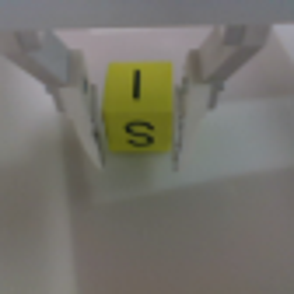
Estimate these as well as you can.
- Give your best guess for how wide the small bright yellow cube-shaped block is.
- 3.1 cm
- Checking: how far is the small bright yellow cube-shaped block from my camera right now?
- 17.2 cm
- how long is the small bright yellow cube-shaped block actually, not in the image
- 4.4 cm
